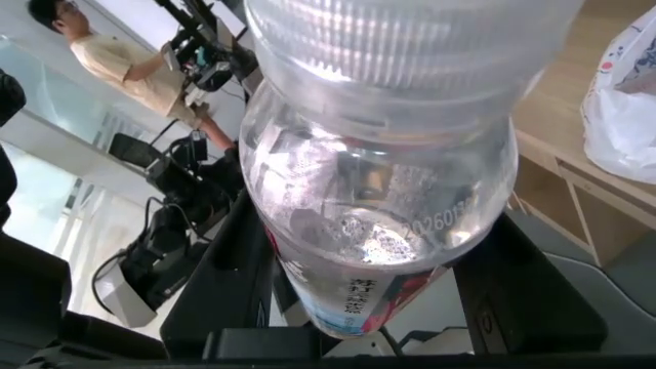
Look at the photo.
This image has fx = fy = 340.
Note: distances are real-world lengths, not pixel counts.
Between point <638, 188> and point <618, 174>, the distance is 3cm.
Between point <624, 173> and point <540, 189>, the distance is 73cm.
Between point <601, 298> and point <648, 52>, the distance is 84cm.
Relative to the camera, point <648, 52> sits at a depth of 43cm.
The camera is separated from point <638, 188> by 44cm.
The extra depth of point <601, 298> over point <618, 174> is 52cm.
